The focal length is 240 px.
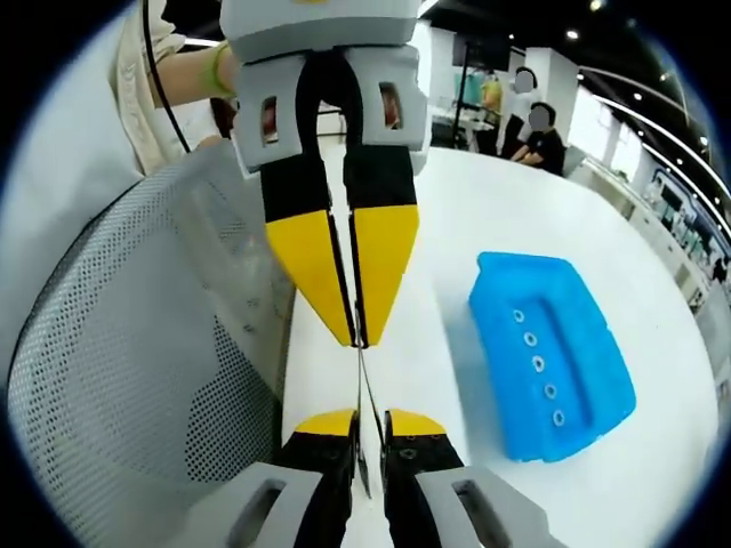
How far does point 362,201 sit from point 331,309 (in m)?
0.036

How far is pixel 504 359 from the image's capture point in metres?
0.151

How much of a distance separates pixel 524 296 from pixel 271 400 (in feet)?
0.896

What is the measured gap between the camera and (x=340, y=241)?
277 millimetres

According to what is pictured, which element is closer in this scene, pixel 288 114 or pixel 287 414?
pixel 288 114

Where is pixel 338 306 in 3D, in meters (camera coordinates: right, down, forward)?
(-0.010, 0.005, 0.078)

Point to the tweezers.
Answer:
[369, 389]

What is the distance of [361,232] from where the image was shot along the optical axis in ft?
0.239

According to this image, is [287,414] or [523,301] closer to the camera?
[287,414]

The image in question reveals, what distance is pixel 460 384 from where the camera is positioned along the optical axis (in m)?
0.166

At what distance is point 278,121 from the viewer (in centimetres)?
6.7

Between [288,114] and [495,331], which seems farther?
[495,331]

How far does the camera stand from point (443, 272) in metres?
0.246

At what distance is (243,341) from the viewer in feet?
0.660

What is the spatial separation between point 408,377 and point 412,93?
0.173 m

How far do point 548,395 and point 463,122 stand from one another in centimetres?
207.4

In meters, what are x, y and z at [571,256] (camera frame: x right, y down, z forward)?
(0.326, -0.058, 0.286)

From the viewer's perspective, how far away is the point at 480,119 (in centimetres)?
156.2
